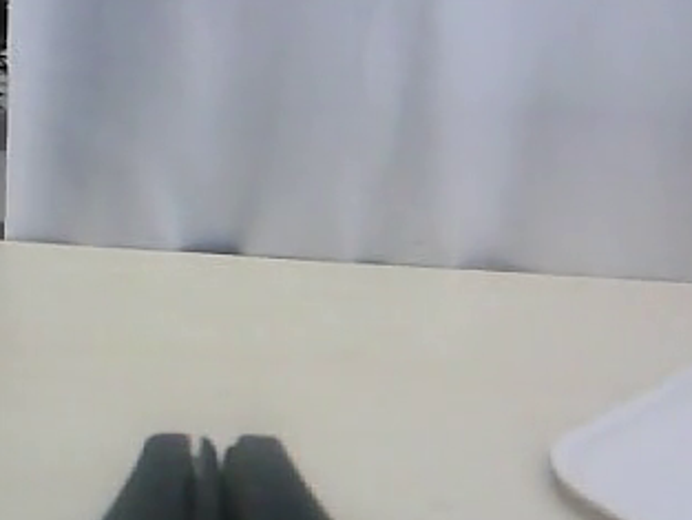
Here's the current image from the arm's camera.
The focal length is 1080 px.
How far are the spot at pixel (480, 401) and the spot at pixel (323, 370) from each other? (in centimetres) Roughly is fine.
9 centimetres
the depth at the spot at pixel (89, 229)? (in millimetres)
726 millimetres
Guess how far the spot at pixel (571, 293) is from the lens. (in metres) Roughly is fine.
0.71 metres
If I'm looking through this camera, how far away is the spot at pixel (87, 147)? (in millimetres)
697 millimetres
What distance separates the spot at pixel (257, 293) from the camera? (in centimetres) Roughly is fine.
68 centimetres
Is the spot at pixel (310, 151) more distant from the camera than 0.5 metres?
yep
